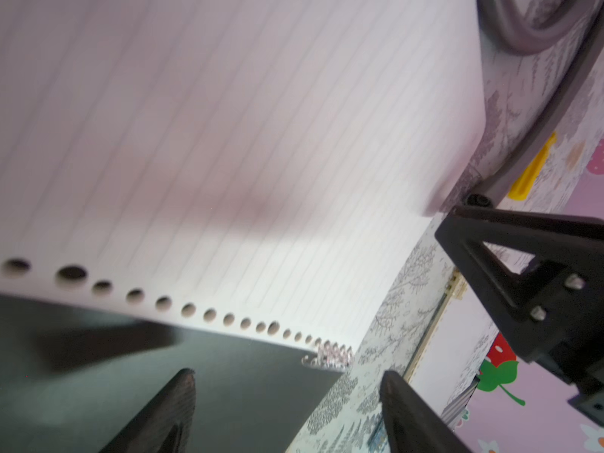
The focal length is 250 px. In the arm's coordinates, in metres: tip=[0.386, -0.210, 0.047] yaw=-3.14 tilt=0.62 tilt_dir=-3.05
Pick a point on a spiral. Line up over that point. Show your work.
Spiral: pixel (328, 356)
Where the gripper would land: (252, 324)
Error right in the picture ≈ 0.054 m
Error up in the picture ≈ -0.056 m
Picture right, in the arm's axes = (cos(yaw), sin(yaw)) = (cos(-3.14), sin(-3.14)) = (-1.000, -0.002)
Picture up, in the arm's axes = (-sin(yaw), cos(yaw)) = (0.002, -1.000)
Move = error right * picture right + error up * picture up = 0.054 * (-1.000, -0.002) + (-0.056) * (0.002, -1.000) = (-0.054, 0.056) m
Goal = tip + move = (0.386, -0.210) + (-0.054, 0.056) = (0.332, -0.154) m
Length of the move = sqrt((-0.054)^2 + 0.056^2) = 0.078 m
Lined up already (within 0.02 m)? 0.078 >= 0.02, so no
